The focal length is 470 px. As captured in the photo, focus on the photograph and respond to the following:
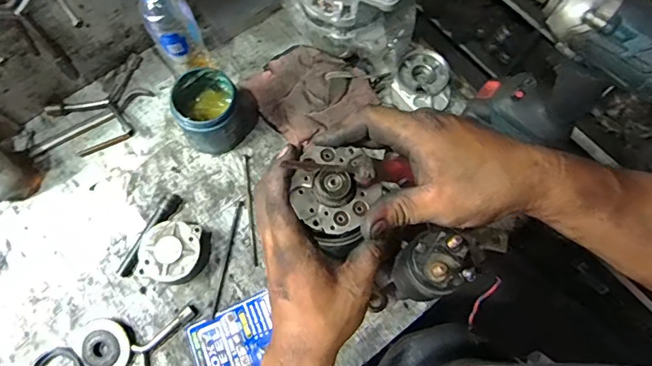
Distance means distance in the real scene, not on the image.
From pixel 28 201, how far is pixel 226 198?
0.950ft

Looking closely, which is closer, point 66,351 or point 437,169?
point 437,169

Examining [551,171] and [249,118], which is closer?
[551,171]

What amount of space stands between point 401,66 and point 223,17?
0.292 m

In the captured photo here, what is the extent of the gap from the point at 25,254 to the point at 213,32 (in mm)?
435

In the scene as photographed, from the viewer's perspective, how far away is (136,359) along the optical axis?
591 millimetres

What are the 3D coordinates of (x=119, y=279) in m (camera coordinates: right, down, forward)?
(-0.282, 0.131, 0.624)

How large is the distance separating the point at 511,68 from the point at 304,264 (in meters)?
1.535

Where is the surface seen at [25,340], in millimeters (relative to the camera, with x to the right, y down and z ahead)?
(-393, 206, 594)

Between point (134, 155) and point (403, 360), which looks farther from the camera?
point (134, 155)

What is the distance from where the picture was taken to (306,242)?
0.354m

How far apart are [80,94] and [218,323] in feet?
1.392

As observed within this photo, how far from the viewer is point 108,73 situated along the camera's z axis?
0.735 meters

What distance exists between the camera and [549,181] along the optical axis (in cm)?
33.3

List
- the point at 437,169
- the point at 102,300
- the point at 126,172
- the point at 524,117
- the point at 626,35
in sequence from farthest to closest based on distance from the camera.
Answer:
the point at 126,172 → the point at 102,300 → the point at 524,117 → the point at 626,35 → the point at 437,169

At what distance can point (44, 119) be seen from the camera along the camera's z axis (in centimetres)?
69.9

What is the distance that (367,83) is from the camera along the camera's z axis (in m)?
0.719

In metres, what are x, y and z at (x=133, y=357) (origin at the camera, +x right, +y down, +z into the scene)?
(-0.247, 0.223, 0.590)

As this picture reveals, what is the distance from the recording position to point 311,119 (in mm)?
706

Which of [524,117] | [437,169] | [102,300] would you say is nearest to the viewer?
[437,169]

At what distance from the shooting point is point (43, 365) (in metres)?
0.581

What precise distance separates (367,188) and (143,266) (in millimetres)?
376

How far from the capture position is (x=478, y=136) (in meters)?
0.335
